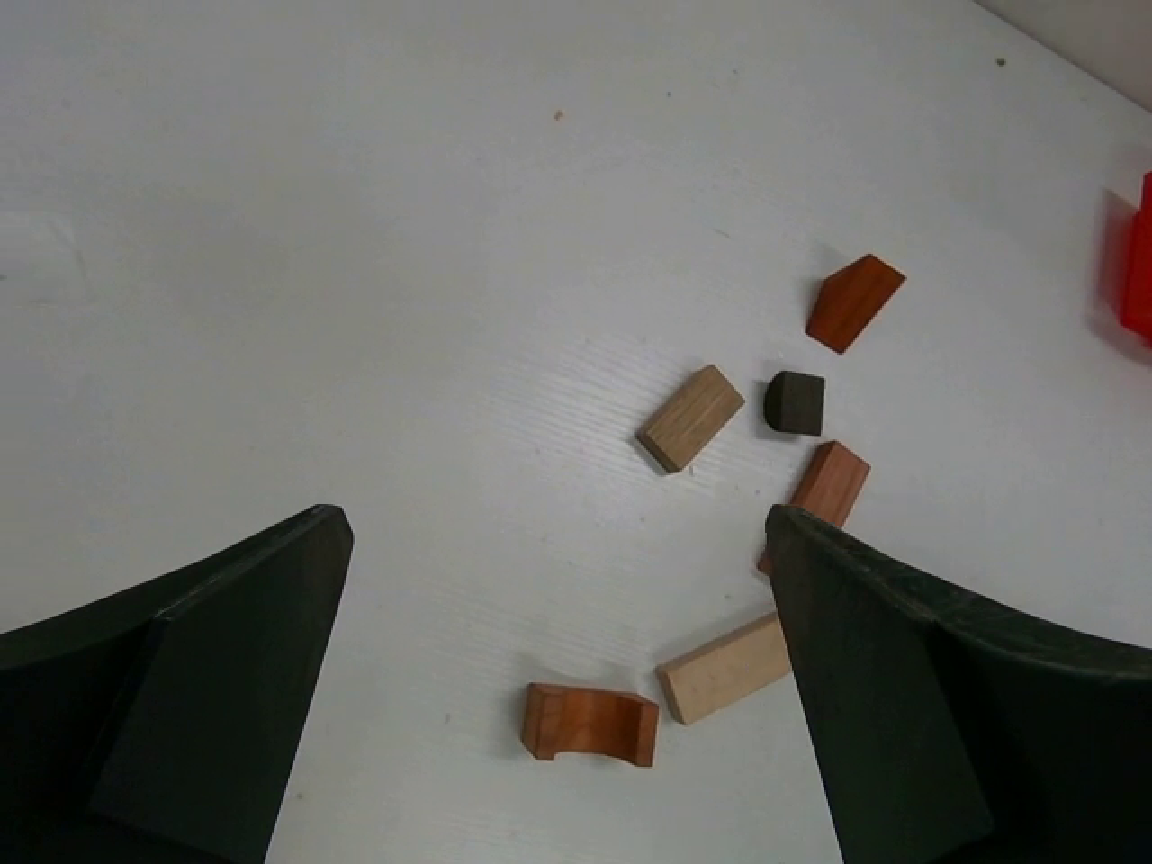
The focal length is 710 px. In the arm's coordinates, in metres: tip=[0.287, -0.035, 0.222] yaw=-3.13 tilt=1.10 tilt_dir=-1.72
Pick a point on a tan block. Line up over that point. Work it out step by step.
Tan block: pixel (690, 418)
Going straight down, the gripper lands at: (442, 553)
Error right in the image: about 0.131 m
Error up in the image: about 0.073 m
Image right, in the arm's axes = (cos(yaw), sin(yaw)) = (cos(-3.13), sin(-3.13)) = (-1.000, -0.012)
Image up, in the arm's axes = (-sin(yaw), cos(yaw)) = (0.012, -1.000)
Move = error right * image right + error up * image up = 0.131 * (-1.000, -0.012) + 0.073 * (0.012, -1.000) = (-0.130, -0.075) m
Target = tip + move = (0.287, -0.035) + (-0.130, -0.075) = (0.157, -0.110) m
Distance to move = sqrt((-0.130)^2 + (-0.075)^2) = 0.150 m
Lined up to begin with (within 0.02 m)? 0.150 >= 0.02, so no
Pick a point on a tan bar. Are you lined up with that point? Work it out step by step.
Tan bar: pixel (724, 668)
Going straight down, the gripper lands at: (442, 553)
Error right in the image: about 0.147 m
Error up in the image: about -0.061 m
Image right, in the arm's axes = (cos(yaw), sin(yaw)) = (cos(-3.13), sin(-3.13)) = (-1.000, -0.012)
Image up, in the arm's axes = (-sin(yaw), cos(yaw)) = (0.012, -1.000)
Move = error right * image right + error up * image up = 0.147 * (-1.000, -0.012) + (-0.061) * (0.012, -1.000) = (-0.148, 0.059) m
Target = tip + move = (0.287, -0.035) + (-0.148, 0.059) = (0.139, 0.024) m
Distance to move = sqrt((-0.148)^2 + 0.059^2) = 0.159 m
Lined up (within 0.02 m)? 0.159 >= 0.02, so no
